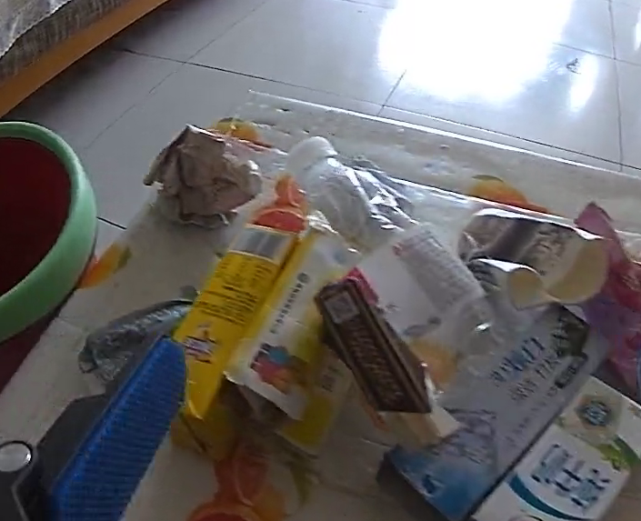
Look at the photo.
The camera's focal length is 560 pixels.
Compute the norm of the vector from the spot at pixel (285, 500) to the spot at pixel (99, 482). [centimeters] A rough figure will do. 21
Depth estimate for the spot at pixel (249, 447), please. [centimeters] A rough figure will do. 30
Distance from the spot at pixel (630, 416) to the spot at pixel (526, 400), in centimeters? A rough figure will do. 6
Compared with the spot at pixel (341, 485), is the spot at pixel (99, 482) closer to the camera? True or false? True.
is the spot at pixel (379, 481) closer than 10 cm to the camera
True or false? False.
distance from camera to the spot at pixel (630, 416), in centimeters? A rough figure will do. 25
